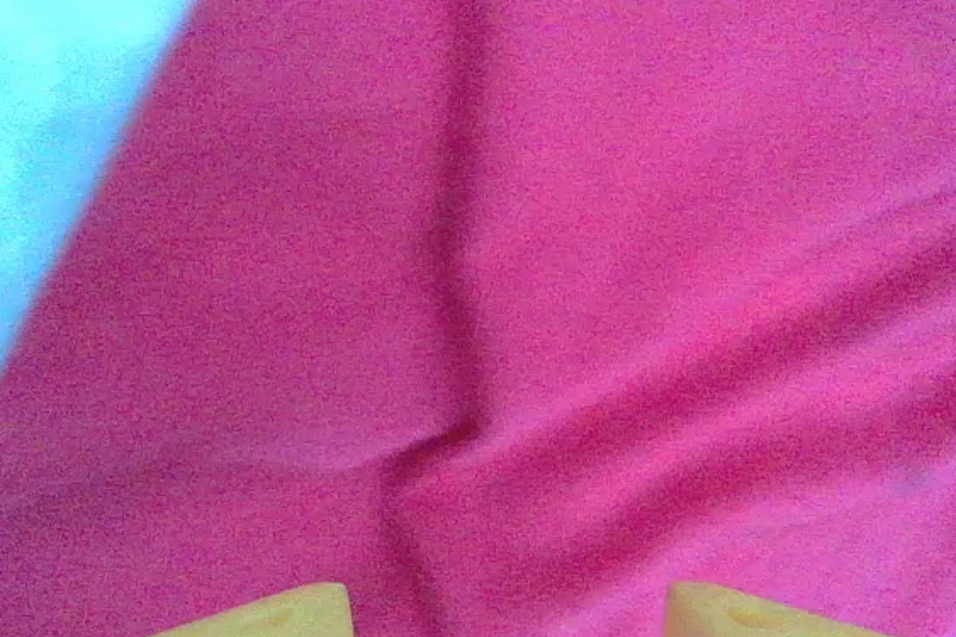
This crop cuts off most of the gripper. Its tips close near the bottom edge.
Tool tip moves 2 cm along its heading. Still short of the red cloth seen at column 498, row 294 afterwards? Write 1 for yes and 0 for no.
1
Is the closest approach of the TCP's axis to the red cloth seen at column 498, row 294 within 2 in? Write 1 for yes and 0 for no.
1
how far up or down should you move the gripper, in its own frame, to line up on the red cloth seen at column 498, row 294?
up by 2.5 cm
